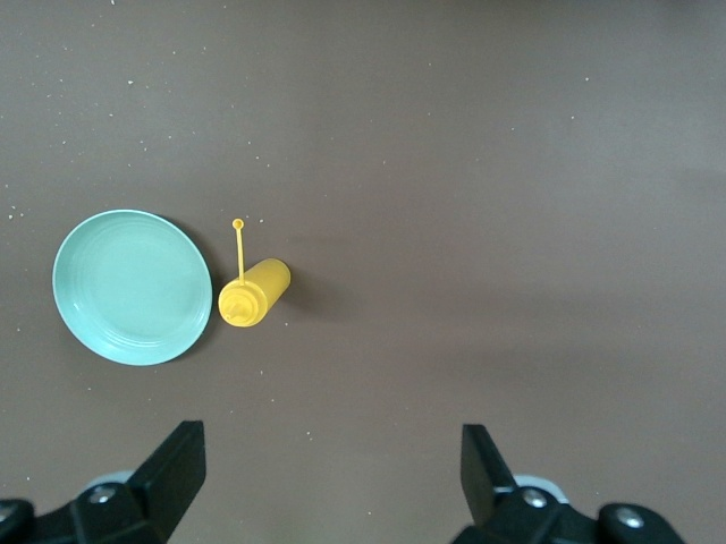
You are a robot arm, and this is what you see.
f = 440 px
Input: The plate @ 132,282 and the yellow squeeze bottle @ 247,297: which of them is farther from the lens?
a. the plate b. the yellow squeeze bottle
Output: a. the plate
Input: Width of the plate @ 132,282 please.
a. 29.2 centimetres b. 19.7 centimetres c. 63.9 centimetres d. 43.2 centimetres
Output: b. 19.7 centimetres
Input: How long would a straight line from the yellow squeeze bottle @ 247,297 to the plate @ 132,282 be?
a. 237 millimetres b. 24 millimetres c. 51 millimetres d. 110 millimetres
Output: a. 237 millimetres
